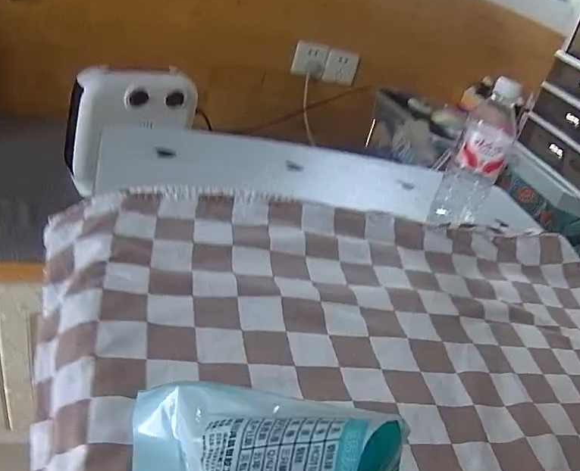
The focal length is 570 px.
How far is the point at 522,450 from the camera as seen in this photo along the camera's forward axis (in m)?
0.402

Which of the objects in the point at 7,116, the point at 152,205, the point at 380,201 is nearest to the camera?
the point at 152,205

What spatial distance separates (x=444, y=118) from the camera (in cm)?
137.9

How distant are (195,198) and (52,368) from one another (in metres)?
0.255

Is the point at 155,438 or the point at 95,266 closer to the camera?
the point at 155,438

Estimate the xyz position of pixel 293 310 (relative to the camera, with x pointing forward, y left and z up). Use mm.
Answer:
(483, -3, -65)

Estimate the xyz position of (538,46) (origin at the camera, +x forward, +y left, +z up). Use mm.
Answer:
(1520, -722, 601)

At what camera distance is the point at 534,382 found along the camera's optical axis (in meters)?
0.493

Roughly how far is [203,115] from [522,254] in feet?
3.026

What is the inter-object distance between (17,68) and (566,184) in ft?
4.230

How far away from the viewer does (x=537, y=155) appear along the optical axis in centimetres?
129.6

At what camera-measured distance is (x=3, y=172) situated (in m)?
1.007

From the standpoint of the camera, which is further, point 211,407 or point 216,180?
point 216,180

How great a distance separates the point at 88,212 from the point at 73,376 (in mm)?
219

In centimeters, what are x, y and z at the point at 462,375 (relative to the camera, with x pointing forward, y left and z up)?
(47.0, -15.1, -11.8)

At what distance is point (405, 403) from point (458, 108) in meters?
1.269

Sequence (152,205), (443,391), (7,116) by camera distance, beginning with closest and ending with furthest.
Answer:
1. (443,391)
2. (152,205)
3. (7,116)

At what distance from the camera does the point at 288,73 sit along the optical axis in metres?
1.397

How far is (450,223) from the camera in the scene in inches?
27.16

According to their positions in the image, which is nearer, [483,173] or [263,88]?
[483,173]

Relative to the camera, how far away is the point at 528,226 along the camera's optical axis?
2.773ft

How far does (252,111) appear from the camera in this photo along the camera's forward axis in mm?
1426

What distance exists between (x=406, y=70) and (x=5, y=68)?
100.5 centimetres
